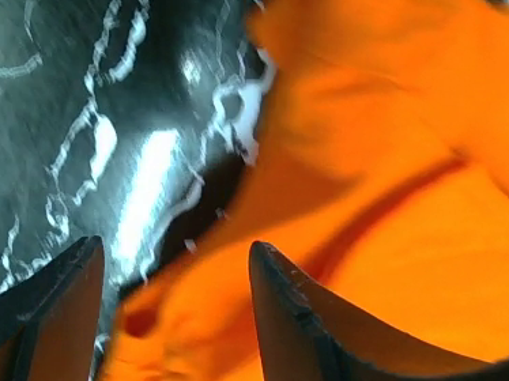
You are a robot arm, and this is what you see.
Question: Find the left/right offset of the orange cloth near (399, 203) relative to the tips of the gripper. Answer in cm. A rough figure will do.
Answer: 10 cm right

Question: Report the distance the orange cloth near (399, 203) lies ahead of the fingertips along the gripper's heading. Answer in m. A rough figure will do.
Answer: 0.06 m

